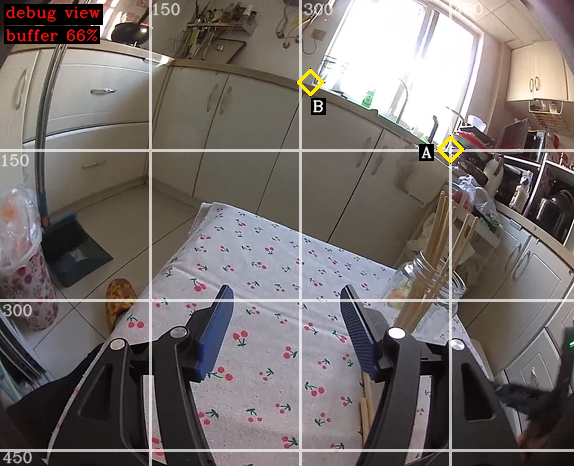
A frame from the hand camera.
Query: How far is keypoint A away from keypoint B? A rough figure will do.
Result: Roughly 42 inches.
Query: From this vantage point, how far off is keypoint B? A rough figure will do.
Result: Roughly 48 inches from the viewpoint.
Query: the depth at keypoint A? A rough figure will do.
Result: Close to 44 inches.
